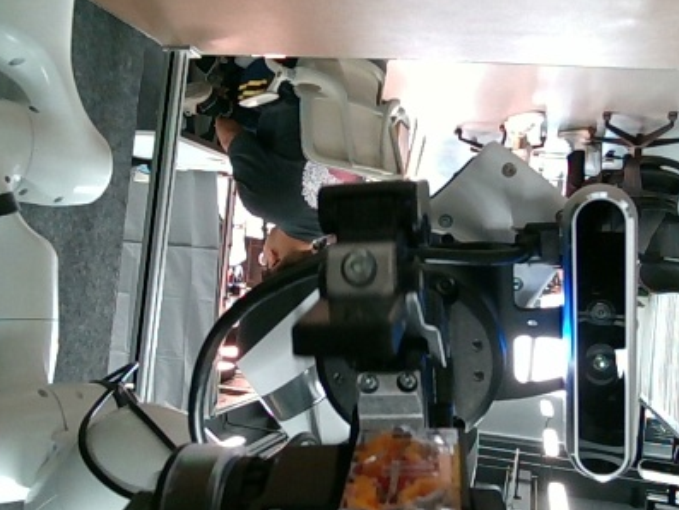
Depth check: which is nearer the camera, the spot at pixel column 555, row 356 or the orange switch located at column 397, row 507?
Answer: Going with the orange switch located at column 397, row 507.
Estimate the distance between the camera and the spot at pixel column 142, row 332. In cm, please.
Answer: 136.5 centimeters or so.
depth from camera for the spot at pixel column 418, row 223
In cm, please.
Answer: I'd estimate 16.7 centimeters.
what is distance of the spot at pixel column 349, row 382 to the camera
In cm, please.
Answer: It's about 19.9 centimeters away.
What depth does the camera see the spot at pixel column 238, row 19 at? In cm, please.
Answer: I'd estimate 121.6 centimeters.
